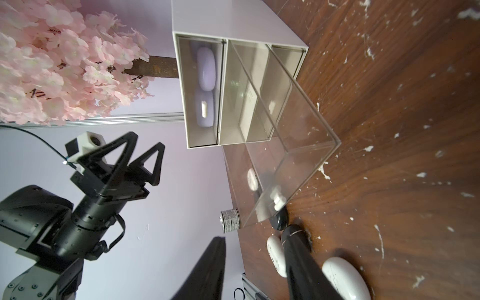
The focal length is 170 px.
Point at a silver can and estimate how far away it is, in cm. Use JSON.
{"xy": [230, 220], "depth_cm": 59.4}
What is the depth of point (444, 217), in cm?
10.4
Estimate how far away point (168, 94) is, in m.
0.789
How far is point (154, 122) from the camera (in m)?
0.852
